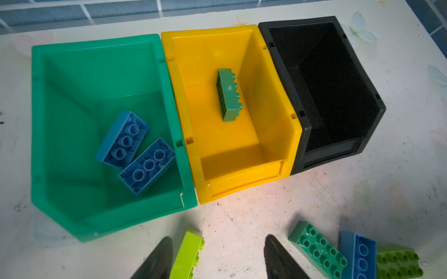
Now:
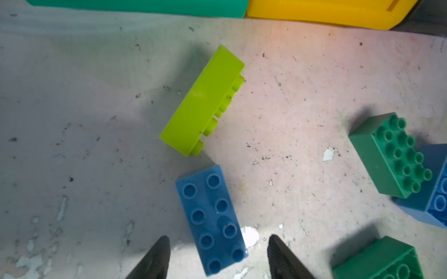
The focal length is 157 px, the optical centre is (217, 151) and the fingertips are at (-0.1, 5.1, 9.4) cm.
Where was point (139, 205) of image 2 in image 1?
out of view
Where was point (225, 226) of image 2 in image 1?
out of view
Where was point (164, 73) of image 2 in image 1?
[158, 238]
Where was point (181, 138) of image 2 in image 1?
out of view
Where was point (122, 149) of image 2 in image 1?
out of view
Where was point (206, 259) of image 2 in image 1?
out of view
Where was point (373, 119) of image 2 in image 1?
[300, 224]
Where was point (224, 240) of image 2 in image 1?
out of view
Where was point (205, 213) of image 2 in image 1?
out of view
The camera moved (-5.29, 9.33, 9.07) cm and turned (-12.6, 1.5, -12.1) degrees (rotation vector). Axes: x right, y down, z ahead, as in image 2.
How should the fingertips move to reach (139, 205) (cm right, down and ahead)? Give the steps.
Same point in image 1: out of view, so can't triangulate
Depth by eye ~ 11.6 cm
Right of the camera ~ -5.8 cm
Down from the camera ~ 3.7 cm
From the fingertips = (right, down, depth) - fingertips = (-5.8, 3.7, 11.6) - (-0.1, 5.1, 9.4) = (-5.7, -1.4, 2.2) cm
Is that point where the fingertips would close? no
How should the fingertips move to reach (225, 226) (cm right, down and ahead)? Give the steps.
Same point in image 1: out of view, so can't triangulate
Depth by eye ~ 10.4 cm
Right of the camera ~ 0.5 cm
Down from the camera ~ 4.6 cm
From the fingertips = (right, down, depth) - fingertips = (0.5, 4.6, 10.4) - (-0.1, 5.1, 9.4) = (0.6, -0.5, 1.0) cm
Is that point where the fingertips would close? maybe
